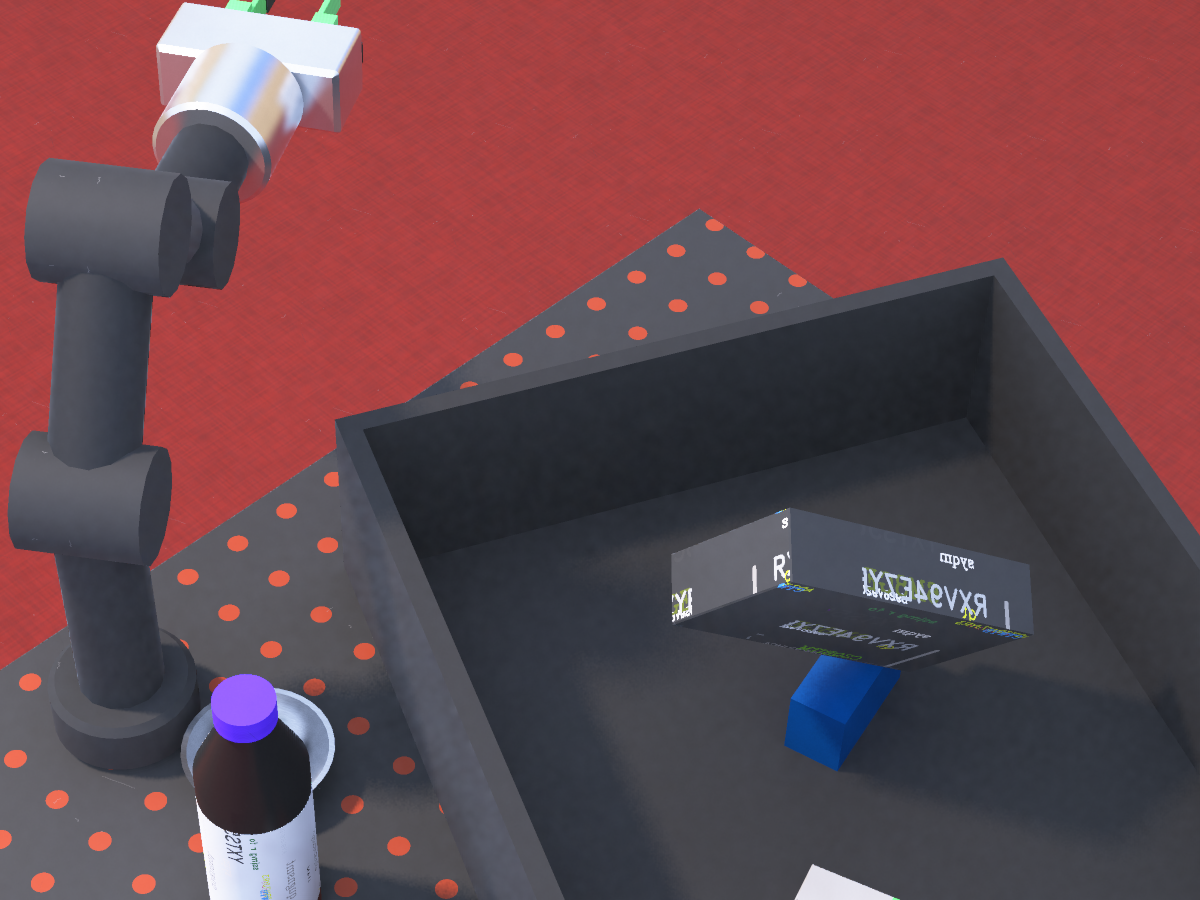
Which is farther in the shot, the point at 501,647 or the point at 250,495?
the point at 250,495

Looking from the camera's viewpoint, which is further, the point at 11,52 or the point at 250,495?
the point at 11,52

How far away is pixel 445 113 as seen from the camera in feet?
10.52

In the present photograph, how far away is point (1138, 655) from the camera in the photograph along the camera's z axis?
1397 mm

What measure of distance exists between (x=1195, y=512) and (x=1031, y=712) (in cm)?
145.3

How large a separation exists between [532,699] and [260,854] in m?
0.22

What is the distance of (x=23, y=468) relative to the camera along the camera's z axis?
1.22 meters

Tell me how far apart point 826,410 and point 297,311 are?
1547 mm

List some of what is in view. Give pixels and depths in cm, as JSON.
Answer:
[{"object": "bottle", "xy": [255, 799], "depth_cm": 118.6}]

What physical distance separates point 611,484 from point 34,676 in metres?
0.34

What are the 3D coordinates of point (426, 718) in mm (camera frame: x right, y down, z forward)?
(-90, 139, 1315)

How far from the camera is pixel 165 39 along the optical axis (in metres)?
1.50

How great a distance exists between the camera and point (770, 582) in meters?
1.22

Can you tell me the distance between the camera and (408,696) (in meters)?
1.35

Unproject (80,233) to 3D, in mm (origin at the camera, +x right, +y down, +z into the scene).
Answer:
(-243, -101, 1189)

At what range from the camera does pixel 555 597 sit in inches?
56.43

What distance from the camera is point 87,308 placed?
1203mm
